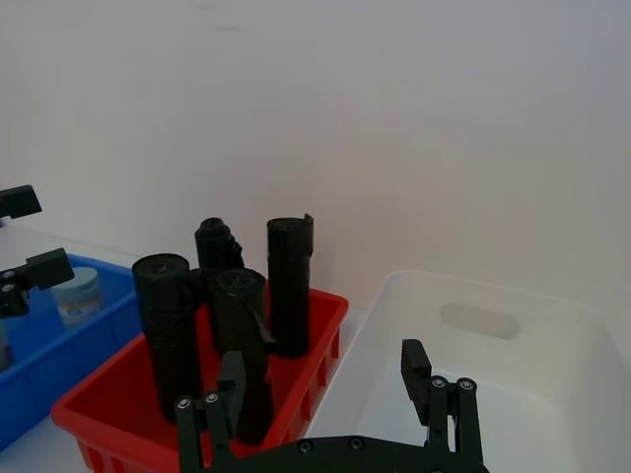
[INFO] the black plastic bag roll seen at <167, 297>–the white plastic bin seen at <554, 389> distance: 0.382 m
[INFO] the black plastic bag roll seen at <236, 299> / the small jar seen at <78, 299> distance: 0.265 m
